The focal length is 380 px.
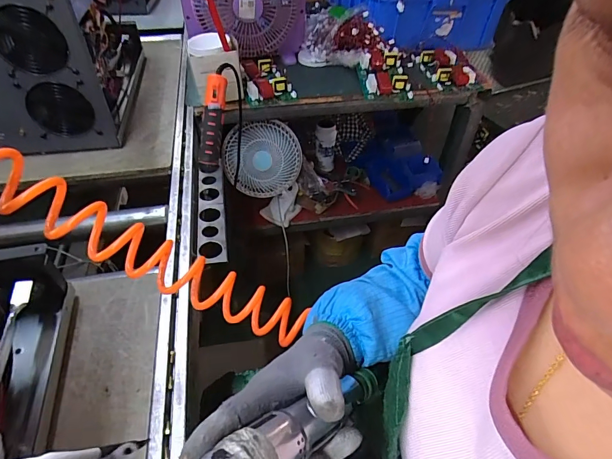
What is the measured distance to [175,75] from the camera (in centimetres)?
101.3

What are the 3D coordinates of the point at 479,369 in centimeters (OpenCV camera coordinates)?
(10.9, 8.7, 23.9)

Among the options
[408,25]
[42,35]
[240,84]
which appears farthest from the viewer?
[408,25]

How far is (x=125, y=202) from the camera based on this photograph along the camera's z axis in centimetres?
106.2

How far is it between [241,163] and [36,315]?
60.1cm

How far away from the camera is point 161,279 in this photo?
0.430 m

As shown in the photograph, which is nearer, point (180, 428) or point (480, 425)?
point (480, 425)

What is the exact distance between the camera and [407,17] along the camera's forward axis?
98.7cm

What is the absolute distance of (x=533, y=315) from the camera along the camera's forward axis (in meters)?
0.212

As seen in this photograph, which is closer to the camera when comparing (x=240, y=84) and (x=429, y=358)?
(x=429, y=358)

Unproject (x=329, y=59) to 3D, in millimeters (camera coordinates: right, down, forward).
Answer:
(62, -444, 993)

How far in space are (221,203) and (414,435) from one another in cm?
56.5

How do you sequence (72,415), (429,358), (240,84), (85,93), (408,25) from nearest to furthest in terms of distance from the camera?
(429,358) → (72,415) → (85,93) → (240,84) → (408,25)

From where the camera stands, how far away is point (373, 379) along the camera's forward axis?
1.142 feet

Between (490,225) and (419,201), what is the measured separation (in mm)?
1043

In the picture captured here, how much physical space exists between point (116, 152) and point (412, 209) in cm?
87.6

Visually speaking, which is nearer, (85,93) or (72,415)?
(72,415)

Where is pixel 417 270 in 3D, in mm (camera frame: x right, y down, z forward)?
(116, 43, 396)

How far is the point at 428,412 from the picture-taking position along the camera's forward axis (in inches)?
10.11

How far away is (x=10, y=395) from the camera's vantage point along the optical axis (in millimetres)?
460

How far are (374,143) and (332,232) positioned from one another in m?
0.345

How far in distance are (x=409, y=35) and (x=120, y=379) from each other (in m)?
1.014

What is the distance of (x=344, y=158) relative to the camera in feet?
4.295
